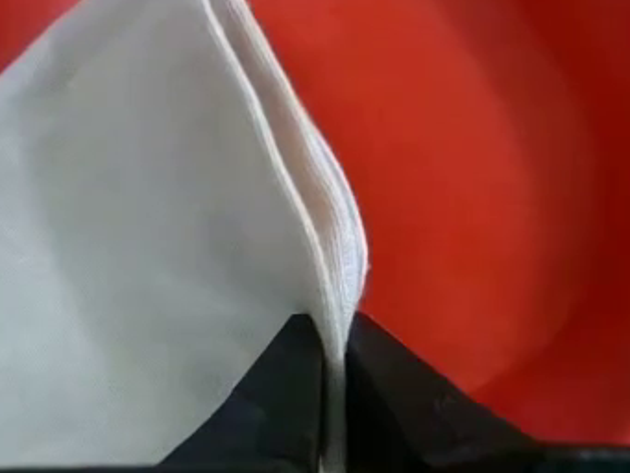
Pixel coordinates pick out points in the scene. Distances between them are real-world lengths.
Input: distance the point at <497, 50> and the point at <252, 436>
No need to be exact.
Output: 10cm.
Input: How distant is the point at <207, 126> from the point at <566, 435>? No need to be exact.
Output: 9cm.
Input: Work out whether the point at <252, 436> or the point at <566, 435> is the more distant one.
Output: The point at <566, 435>.
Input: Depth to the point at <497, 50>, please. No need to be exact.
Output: 13cm.
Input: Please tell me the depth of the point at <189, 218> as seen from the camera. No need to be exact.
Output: 12cm.
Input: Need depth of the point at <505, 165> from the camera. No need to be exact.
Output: 13cm.
